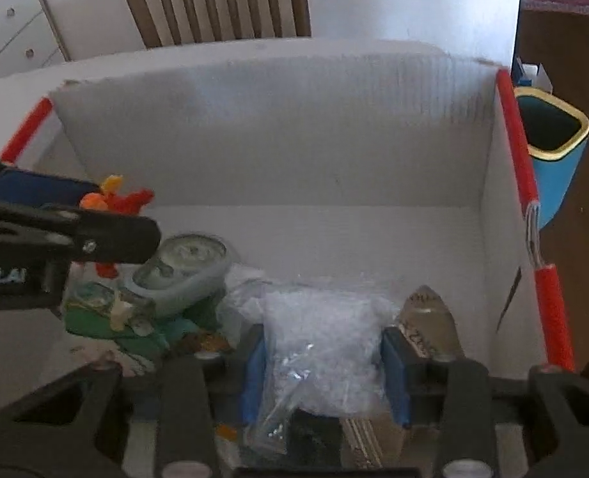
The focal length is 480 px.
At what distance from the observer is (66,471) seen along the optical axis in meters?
0.06

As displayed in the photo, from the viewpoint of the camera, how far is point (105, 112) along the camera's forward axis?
0.28 m

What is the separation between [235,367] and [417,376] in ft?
0.14

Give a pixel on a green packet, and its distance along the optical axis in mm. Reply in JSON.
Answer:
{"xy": [103, 305], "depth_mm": 226}

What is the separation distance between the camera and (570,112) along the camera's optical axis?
0.96 metres

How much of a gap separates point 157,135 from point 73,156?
0.07 meters

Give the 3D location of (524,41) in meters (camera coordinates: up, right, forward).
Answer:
(0.834, 0.955, 1.711)

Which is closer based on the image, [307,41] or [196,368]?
[196,368]

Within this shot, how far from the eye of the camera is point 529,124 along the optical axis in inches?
41.50

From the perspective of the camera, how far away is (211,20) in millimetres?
1083

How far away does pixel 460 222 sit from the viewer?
0.931 ft

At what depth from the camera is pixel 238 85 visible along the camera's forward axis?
25.2 centimetres

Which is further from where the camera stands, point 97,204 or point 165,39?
point 165,39

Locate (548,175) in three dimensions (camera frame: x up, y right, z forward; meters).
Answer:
(0.141, 0.565, 0.951)

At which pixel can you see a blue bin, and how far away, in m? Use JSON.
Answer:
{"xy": [557, 154], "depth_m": 0.905}

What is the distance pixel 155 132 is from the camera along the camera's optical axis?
0.28 meters

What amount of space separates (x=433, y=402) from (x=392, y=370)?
0.02 metres

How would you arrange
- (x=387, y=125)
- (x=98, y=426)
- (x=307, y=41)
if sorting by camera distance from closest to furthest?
(x=98, y=426), (x=387, y=125), (x=307, y=41)

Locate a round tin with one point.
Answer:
(186,263)

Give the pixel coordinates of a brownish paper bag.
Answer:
[426,321]

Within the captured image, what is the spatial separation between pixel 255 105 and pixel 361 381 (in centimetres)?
17.9
